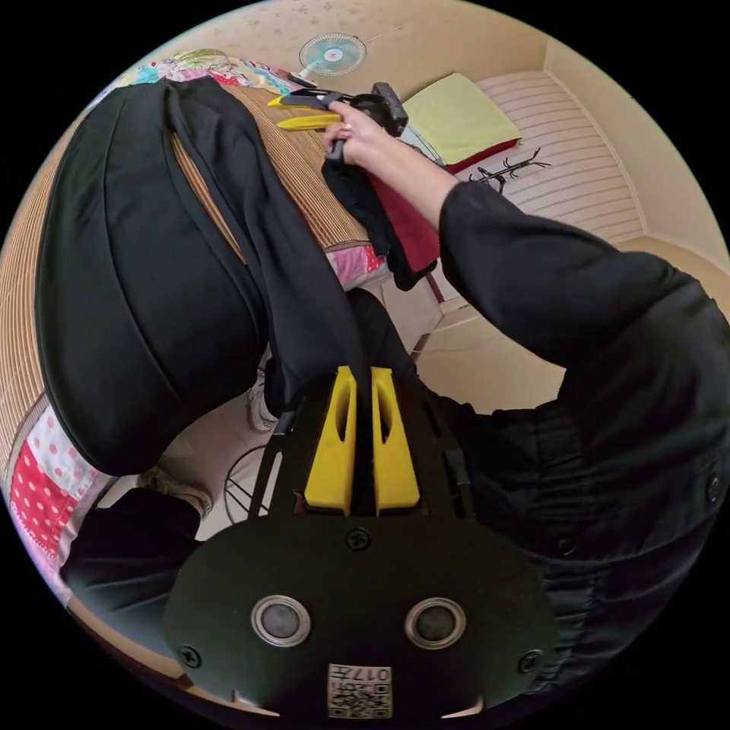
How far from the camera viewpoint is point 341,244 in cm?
34.2

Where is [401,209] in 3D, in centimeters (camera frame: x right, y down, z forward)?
(7.6, -37.7, 40.7)

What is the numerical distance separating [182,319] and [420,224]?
0.52 m

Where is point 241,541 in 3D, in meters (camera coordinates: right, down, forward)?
(-0.035, 0.046, 0.042)

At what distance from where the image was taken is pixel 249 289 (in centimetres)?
19.8

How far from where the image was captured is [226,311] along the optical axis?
0.610 feet

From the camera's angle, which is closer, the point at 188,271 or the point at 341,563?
the point at 341,563

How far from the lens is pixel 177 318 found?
0.474 ft

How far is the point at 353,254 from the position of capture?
0.37m

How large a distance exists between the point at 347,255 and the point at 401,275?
0.691ft

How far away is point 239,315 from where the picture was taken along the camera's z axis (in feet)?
0.66

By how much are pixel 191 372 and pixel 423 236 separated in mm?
537

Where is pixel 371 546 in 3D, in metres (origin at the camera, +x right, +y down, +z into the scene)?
(0.001, 0.044, 0.044)

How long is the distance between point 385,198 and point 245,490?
0.99 meters

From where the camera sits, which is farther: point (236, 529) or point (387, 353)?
point (387, 353)

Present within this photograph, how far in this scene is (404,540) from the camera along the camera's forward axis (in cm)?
4.5

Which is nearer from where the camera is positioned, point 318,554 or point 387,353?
point 318,554

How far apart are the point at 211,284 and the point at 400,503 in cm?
23.5

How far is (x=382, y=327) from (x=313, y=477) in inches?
16.84

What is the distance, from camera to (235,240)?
0.626 feet

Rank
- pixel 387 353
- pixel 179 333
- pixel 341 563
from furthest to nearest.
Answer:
pixel 387 353 > pixel 179 333 > pixel 341 563

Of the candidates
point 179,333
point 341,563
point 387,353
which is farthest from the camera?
point 387,353

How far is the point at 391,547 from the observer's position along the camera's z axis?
44mm
